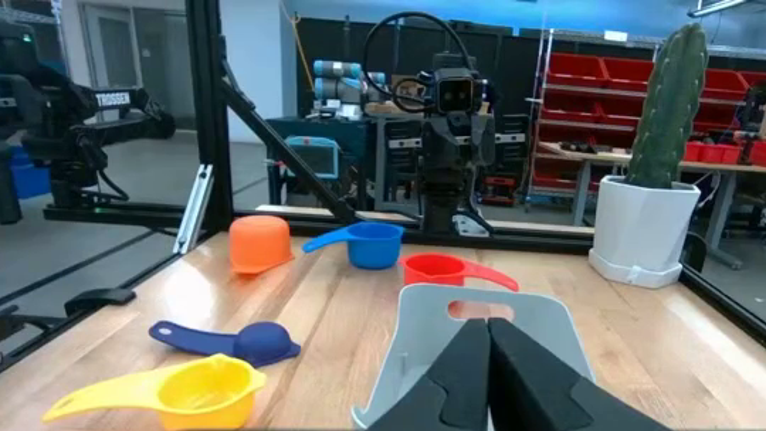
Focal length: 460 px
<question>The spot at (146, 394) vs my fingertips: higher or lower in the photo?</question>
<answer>lower</answer>
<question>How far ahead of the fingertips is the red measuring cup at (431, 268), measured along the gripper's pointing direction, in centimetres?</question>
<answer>approx. 41.8 centimeters</answer>
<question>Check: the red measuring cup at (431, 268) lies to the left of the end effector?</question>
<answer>yep</answer>
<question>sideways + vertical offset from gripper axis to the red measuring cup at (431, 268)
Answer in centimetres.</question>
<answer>2.1 centimeters left, 15.1 centimeters down</answer>
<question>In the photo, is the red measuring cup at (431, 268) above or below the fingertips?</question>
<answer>above</answer>
